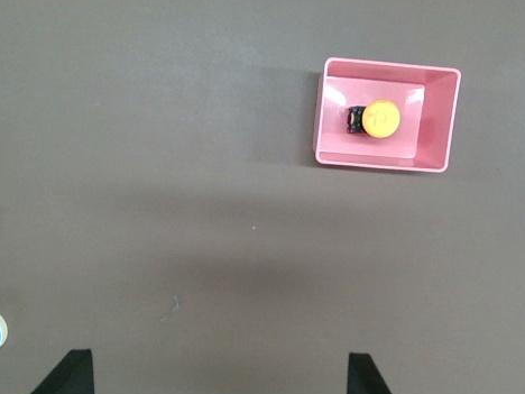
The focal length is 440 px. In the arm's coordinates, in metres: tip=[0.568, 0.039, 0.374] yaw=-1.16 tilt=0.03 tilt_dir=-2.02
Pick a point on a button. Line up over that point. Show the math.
Button: at (380, 118)
Going straight down, the gripper lands at: (234, 210)
Offset right in the picture ≈ 0.152 m
Offset up in the picture ≈ 0.107 m
Picture right, in the arm's axes = (cos(yaw), sin(yaw)) = (cos(-1.16), sin(-1.16)) = (0.399, -0.917)
Picture up, in the arm's axes = (-sin(yaw), cos(yaw)) = (0.917, 0.399)
Move = offset right * picture right + offset up * picture up = 0.152 * (0.399, -0.917) + 0.107 * (0.917, 0.399) = (0.159, -0.097) m
New position = tip + move = (0.568, 0.039) + (0.159, -0.097) = (0.727, -0.058) m
Length of the move = sqrt(0.159^2 + (-0.097)^2) = 0.186 m
Lined up already (within 0.02 m)? 0.186 >= 0.02, so no
